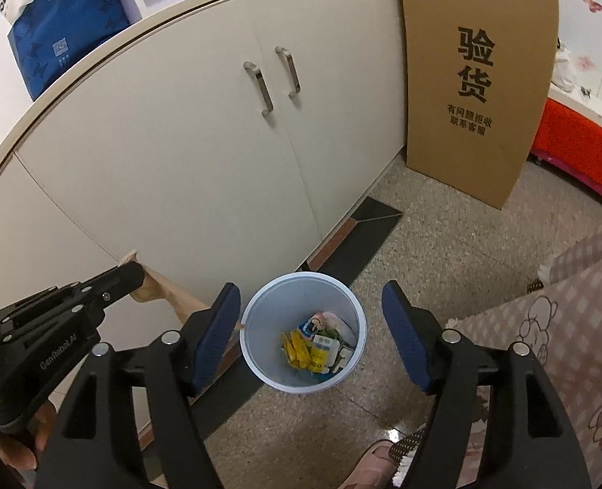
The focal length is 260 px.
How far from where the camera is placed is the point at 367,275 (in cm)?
76.5

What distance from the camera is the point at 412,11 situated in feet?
1.418

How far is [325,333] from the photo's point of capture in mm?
637

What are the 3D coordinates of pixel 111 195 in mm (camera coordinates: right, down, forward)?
(-257, -58, 278)

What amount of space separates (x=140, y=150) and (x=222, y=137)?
5.25 inches

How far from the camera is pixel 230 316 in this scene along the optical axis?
3.90 inches

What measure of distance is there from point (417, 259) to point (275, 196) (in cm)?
48.5

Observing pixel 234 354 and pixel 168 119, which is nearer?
pixel 168 119

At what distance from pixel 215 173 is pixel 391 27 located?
620mm

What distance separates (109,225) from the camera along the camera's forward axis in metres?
0.295

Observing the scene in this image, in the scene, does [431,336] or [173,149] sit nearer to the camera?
[431,336]

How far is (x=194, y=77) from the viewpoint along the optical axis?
279 millimetres

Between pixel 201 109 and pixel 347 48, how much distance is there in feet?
1.187

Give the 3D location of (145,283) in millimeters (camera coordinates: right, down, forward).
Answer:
(-105, 28, 152)

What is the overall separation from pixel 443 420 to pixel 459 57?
0.779m

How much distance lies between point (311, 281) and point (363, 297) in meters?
0.258

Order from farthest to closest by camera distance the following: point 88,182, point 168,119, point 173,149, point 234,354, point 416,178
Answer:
1. point 416,178
2. point 234,354
3. point 173,149
4. point 168,119
5. point 88,182

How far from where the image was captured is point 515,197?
29.23 inches

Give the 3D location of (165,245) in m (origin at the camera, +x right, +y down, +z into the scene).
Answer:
(-0.223, 0.006, 0.388)

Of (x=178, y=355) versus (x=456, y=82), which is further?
(x=456, y=82)

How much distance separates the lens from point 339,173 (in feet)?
2.205

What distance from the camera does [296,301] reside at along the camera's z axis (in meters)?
0.610

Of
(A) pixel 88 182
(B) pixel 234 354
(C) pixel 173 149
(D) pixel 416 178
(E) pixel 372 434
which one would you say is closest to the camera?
(A) pixel 88 182
